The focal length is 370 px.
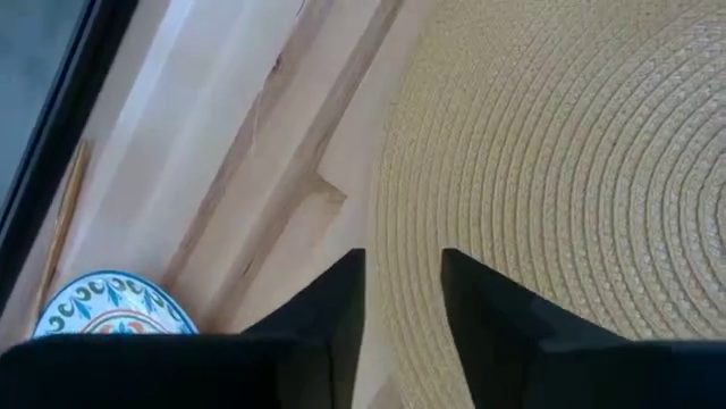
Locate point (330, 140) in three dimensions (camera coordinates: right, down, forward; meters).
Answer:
(-0.020, -0.037, 0.202)

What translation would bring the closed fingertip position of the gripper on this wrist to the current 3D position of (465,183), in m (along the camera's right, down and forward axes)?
(0.036, -0.031, 0.063)

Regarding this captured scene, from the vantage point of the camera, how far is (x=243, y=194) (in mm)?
223

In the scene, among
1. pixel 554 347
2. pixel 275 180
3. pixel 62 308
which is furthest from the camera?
pixel 62 308

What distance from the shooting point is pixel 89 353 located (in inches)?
1.36

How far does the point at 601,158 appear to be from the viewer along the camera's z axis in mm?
151

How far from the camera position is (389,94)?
0.621ft

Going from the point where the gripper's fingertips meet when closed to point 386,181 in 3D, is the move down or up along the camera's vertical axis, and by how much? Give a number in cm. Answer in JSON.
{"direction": "up", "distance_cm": 3.3}

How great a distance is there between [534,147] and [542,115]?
14 mm

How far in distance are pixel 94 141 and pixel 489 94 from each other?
28.8 centimetres

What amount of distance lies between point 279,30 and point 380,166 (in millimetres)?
107

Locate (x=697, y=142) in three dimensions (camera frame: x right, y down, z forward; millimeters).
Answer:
(127, -25, 140)

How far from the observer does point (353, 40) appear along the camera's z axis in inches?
7.82

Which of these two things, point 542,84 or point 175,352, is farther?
point 542,84

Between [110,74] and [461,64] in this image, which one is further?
[110,74]

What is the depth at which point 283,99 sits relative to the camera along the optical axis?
214mm

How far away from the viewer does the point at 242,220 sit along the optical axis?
222mm

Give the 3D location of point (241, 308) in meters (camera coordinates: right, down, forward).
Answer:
(-0.075, 0.060, 0.220)

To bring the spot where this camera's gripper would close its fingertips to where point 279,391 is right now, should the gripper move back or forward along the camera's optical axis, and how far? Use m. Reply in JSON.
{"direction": "back", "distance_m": 0.074}

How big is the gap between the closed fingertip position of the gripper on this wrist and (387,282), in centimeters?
7.8

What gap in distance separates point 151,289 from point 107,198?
0.303ft

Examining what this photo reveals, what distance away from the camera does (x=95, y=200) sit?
276 mm

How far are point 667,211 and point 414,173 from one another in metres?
0.104

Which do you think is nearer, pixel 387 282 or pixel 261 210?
pixel 387 282

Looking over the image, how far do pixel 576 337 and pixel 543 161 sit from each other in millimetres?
115

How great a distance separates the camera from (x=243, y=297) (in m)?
0.219

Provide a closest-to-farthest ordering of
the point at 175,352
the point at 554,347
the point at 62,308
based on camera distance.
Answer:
the point at 175,352 < the point at 554,347 < the point at 62,308
